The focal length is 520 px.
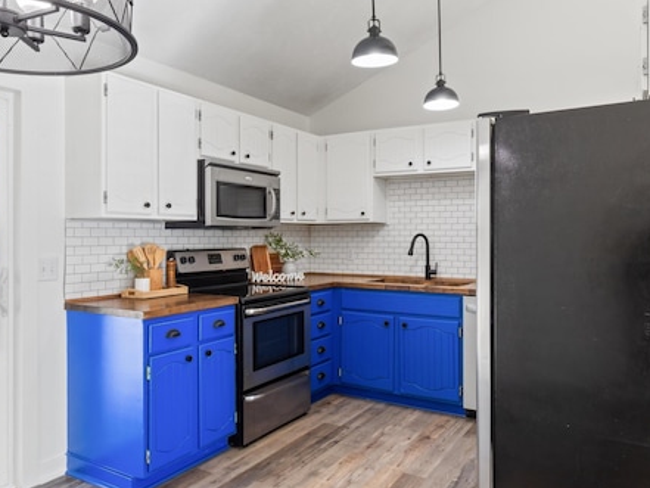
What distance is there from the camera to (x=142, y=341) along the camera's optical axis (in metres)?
2.65

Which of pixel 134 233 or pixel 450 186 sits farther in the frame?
pixel 450 186

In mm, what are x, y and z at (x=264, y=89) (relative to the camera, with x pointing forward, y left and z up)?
(4376, 515, 1318)

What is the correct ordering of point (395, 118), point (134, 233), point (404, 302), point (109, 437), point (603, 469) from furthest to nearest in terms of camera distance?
point (395, 118), point (404, 302), point (134, 233), point (109, 437), point (603, 469)

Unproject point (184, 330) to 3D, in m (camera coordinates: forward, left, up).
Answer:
(2.88, 0.77, -0.47)

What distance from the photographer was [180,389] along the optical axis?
286 cm

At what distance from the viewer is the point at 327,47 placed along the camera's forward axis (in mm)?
4132

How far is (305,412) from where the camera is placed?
3789 millimetres

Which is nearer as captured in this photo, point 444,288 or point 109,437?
point 109,437

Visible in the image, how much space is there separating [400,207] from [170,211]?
7.36ft

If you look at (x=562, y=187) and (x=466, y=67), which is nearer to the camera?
(x=562, y=187)

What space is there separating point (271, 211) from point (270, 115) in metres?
1.12

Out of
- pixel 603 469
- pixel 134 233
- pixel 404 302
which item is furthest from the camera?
pixel 404 302

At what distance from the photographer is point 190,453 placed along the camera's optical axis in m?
2.95

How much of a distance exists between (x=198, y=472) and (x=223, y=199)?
5.52ft

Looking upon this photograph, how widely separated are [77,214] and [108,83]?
751 millimetres

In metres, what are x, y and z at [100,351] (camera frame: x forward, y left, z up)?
(2.81, 1.20, -0.57)

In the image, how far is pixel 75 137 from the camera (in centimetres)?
289

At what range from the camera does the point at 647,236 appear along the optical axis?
1573 millimetres

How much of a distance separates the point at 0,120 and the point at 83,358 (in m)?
1.36

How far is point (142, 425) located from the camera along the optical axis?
8.74 ft

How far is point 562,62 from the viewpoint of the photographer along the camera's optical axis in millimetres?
4035

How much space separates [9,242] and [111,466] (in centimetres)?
130
